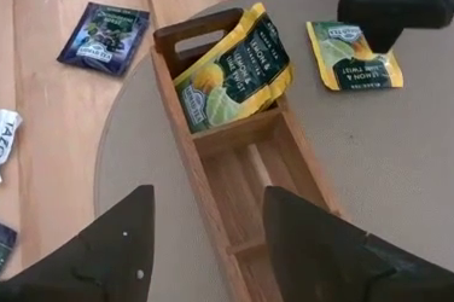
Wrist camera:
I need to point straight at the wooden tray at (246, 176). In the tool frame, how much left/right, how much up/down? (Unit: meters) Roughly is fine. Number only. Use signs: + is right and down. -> [0.04, 0.08]
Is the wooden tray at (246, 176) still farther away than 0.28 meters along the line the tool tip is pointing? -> No
